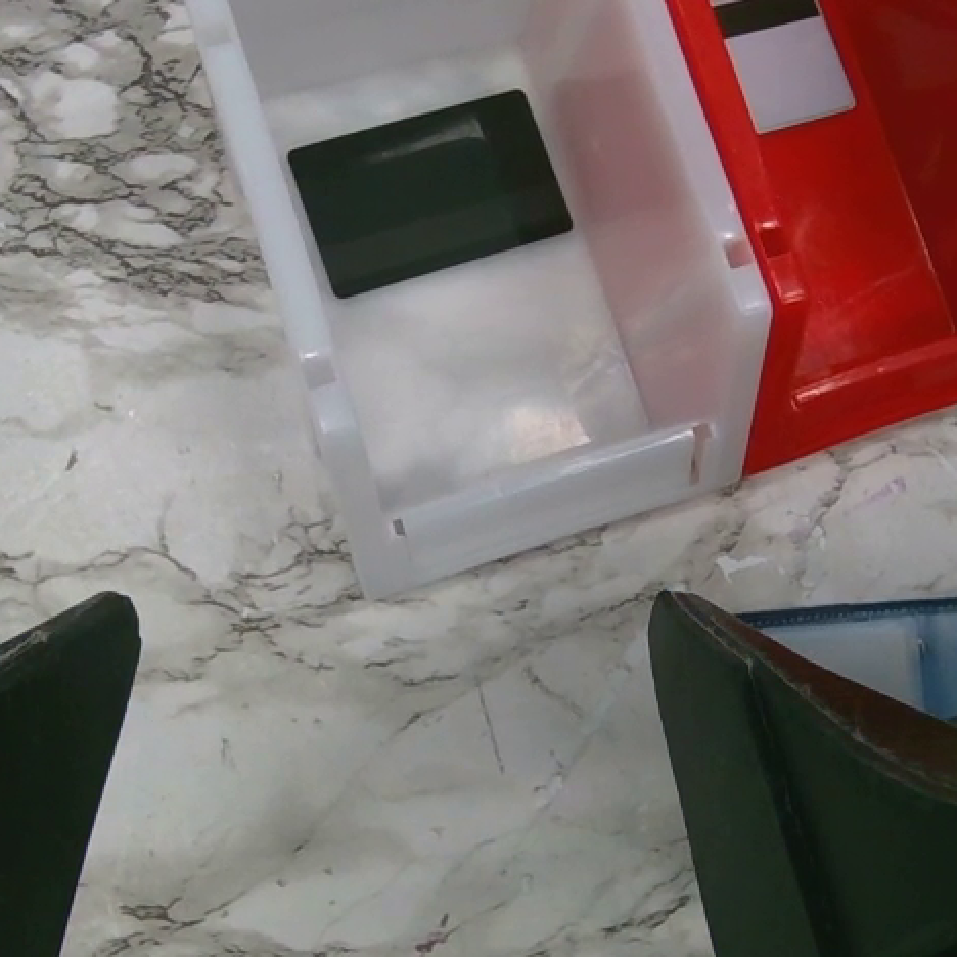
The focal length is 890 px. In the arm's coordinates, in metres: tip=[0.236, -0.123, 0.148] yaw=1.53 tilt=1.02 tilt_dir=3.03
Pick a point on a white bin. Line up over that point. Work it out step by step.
White bin: at (526, 471)
Where the gripper would land: (364, 620)
Offset right in the image ≈ 0.042 m
Offset up in the image ≈ 0.041 m
Image right, in the arm's axes = (cos(yaw), sin(yaw)) = (cos(1.53), sin(1.53)) = (0.041, 0.999)
Image up, in the arm's axes = (-sin(yaw), cos(yaw)) = (-0.999, 0.041)
Move = offset right · image right + offset up · image up = 0.042 · (0.041, 0.999) + 0.041 · (-0.999, 0.041) = (-0.039, 0.044) m
Goal = tip + move = (0.236, -0.123) + (-0.039, 0.044) = (0.197, -0.079) m
Length of the move = √((-0.039)² + 0.044²) = 0.059 m
Lined up to begin with (within 0.02 m)? 0.059 ≥ 0.02, so no
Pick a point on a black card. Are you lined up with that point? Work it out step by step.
Black card: at (430, 189)
Where the gripper would land: (364, 620)
Offset right in the image ≈ 0.020 m
Offset up in the image ≈ 0.143 m
Image right, in the arm's axes = (cos(yaw), sin(yaw)) = (cos(1.53), sin(1.53)) = (0.041, 0.999)
Image up, in the arm's axes = (-sin(yaw), cos(yaw)) = (-0.999, 0.041)
Move = offset right · image right + offset up · image up = 0.020 · (0.041, 0.999) + 0.143 · (-0.999, 0.041) = (-0.142, 0.026) m
Goal = tip + move = (0.236, -0.123) + (-0.142, 0.026) = (0.094, -0.097) m
Length of the move = √((-0.142)² + 0.026²) = 0.144 m
Lined up (within 0.02 m)? 0.144 ≥ 0.02, so no
